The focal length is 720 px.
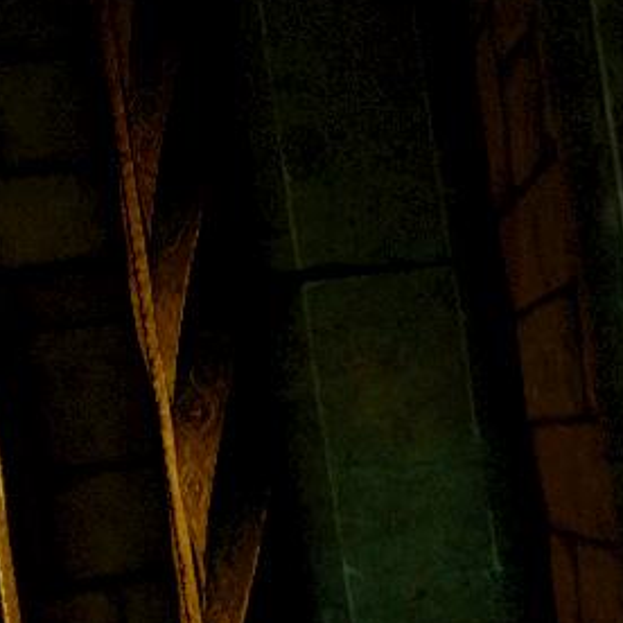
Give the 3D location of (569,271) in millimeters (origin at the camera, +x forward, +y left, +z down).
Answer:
(1919, -698, -96)

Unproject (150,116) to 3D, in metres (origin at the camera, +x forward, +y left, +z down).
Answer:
(2.88, 0.57, -0.68)

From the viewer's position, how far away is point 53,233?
316 centimetres

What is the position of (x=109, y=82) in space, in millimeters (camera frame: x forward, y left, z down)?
(3260, 799, -894)

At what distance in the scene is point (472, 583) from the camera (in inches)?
93.1

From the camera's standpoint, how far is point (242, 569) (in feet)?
8.22

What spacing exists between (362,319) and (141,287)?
103 cm

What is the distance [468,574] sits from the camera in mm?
2370

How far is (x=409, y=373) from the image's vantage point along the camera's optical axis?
8.22 feet

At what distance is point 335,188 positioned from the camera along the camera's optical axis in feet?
8.61

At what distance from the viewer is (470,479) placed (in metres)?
2.44

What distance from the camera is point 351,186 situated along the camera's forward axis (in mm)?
2629

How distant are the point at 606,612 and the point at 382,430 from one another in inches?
37.4

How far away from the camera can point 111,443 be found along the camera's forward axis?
118 inches
